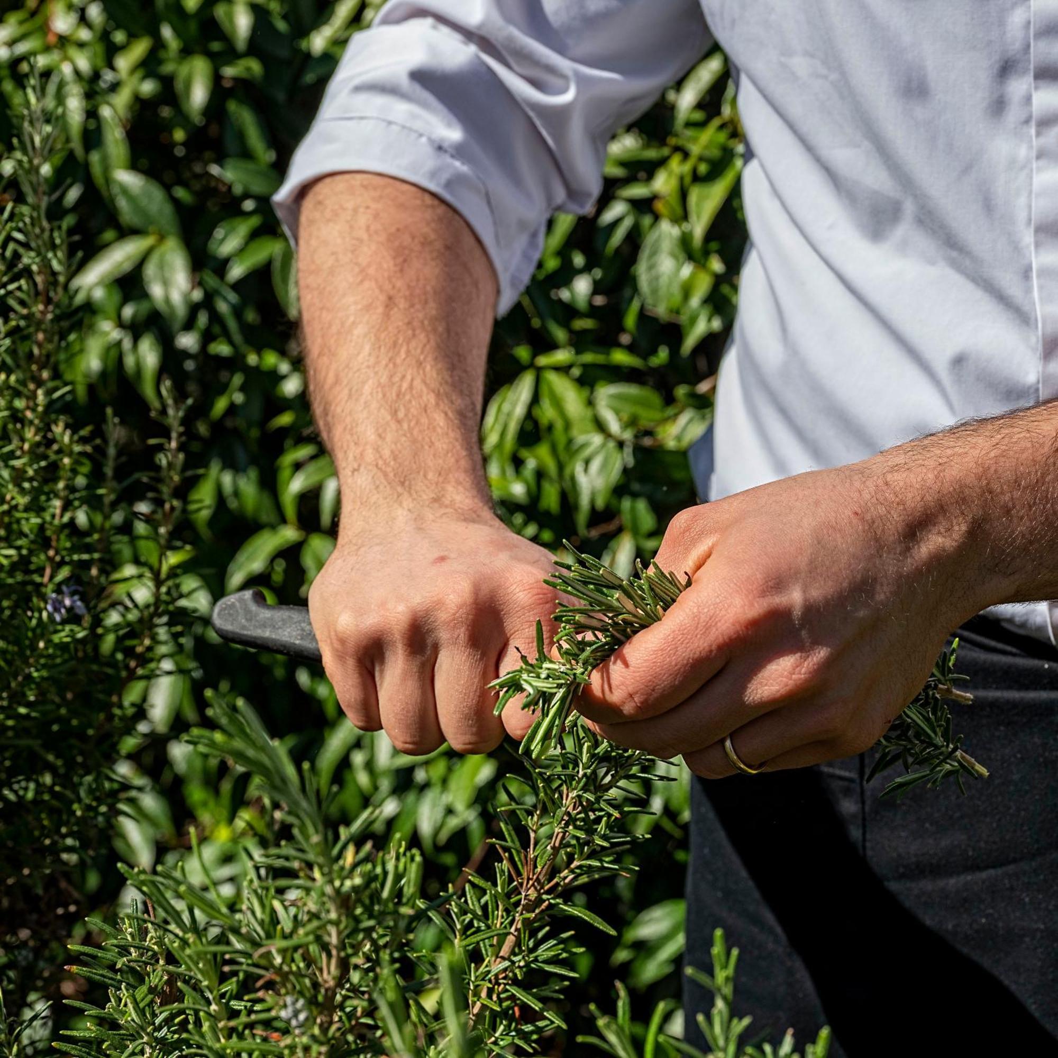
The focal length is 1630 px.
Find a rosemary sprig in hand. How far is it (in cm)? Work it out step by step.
Location: (648, 605)
Opposite edges: (538, 630), (987, 774)
Size in the image = sqrt((987 - 538)^2 + (774 - 630)^2) = 472 px
True size ≈ 18.5 cm
Distance from the camera = focal length * true size / size in the image = 1630 * 18.5 / 472 = 63.9 cm
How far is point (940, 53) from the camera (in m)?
0.814
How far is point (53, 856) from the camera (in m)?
0.856
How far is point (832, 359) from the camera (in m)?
0.890
